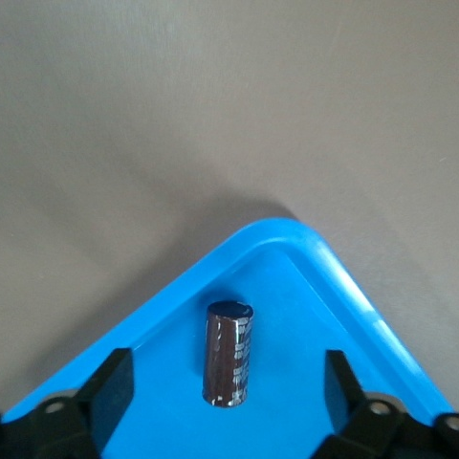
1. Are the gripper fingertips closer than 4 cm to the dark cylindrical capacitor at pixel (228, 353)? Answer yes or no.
No
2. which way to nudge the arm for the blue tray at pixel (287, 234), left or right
Right
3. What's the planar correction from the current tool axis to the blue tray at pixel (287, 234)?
Right by 3 cm, up by 6 cm
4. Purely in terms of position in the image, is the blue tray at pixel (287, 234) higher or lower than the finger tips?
Higher
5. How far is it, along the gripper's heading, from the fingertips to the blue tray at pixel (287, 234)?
5 cm
